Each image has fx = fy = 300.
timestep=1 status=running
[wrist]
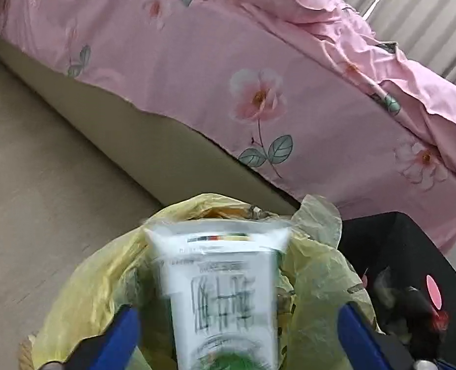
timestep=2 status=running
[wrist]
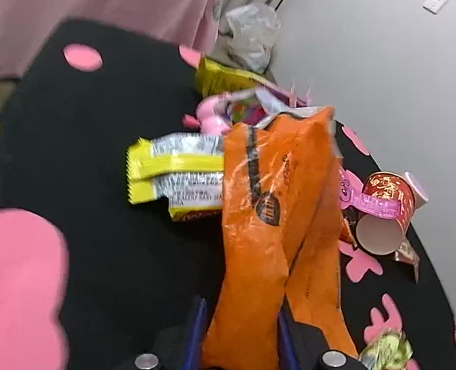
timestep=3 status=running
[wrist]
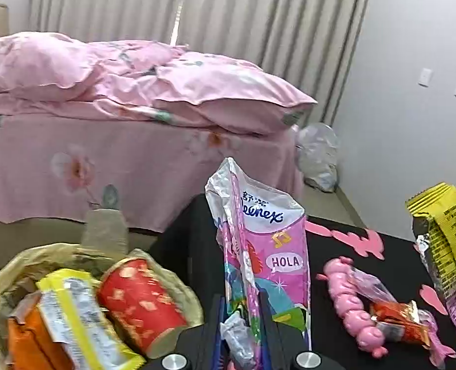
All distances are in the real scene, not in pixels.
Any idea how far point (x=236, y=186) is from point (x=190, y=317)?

They're about 181 mm apart.

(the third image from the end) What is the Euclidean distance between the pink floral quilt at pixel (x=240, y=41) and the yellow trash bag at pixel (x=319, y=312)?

Just about 487 mm.

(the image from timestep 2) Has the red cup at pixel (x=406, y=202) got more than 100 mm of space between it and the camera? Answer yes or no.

Yes.

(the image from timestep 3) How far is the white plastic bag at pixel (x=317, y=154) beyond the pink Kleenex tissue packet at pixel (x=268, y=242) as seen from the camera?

It's 1810 mm farther away.

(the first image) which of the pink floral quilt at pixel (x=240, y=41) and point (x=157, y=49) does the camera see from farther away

I'd go with point (x=157, y=49).

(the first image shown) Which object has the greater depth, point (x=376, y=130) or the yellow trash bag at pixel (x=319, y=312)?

Point (x=376, y=130) lies farther out.

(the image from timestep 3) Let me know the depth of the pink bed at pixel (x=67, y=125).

Its depth is about 583 mm.

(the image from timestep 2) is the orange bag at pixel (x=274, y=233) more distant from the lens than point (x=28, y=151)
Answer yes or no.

No.

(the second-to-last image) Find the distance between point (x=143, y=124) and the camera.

Maybe 224 mm.

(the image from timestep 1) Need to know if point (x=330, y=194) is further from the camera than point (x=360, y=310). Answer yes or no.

Yes.

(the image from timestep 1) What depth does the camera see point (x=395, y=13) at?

1659 mm or so.

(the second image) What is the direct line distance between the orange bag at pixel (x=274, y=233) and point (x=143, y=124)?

~163 mm

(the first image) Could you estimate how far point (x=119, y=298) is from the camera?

140 mm, roughly.

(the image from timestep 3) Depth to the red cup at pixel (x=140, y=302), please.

Approximately 250 mm.

